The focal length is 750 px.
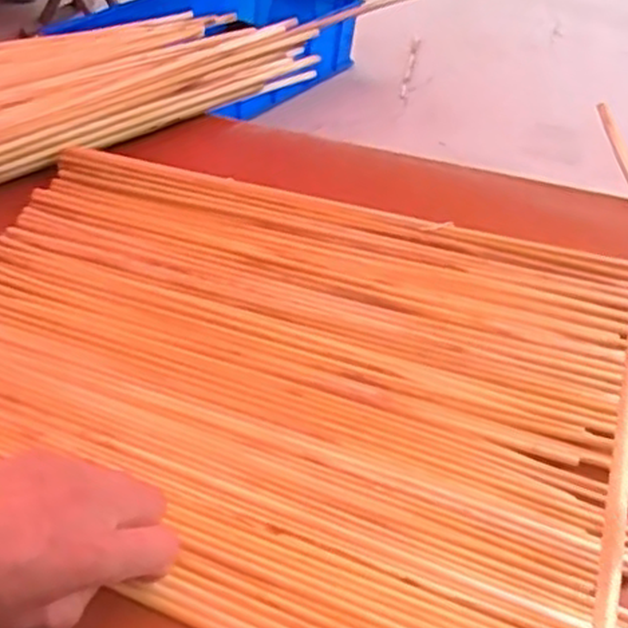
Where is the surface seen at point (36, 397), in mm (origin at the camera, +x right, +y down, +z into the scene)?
(-192, 58, 506)

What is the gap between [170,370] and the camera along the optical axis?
53.6 centimetres

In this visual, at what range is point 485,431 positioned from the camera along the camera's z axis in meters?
0.51

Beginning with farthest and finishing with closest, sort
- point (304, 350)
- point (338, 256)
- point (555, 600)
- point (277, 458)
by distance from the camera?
point (338, 256), point (304, 350), point (277, 458), point (555, 600)

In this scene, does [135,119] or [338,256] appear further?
[135,119]

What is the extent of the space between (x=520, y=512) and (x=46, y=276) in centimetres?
40.2

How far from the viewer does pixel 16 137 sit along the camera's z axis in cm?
70.5

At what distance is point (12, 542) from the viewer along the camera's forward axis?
0.32 metres

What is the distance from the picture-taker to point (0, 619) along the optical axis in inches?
13.00

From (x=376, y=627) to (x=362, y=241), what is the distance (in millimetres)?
351

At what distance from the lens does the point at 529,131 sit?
179.4cm

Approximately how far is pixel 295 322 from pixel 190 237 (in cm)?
14.0

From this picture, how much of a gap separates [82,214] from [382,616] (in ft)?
1.48

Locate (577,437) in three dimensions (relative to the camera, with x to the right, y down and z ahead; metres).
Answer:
(0.171, 0.081, 0.513)

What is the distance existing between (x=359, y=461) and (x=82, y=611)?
0.628ft

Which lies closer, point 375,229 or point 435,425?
point 435,425

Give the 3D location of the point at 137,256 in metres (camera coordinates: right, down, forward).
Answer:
(-0.155, -0.050, 0.644)

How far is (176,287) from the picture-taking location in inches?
24.25

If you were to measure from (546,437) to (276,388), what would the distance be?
182mm

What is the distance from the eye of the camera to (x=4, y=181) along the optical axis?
709 millimetres

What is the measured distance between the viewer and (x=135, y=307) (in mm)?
592

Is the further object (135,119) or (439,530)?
(135,119)

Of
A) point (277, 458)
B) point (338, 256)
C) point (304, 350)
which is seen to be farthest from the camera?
point (338, 256)
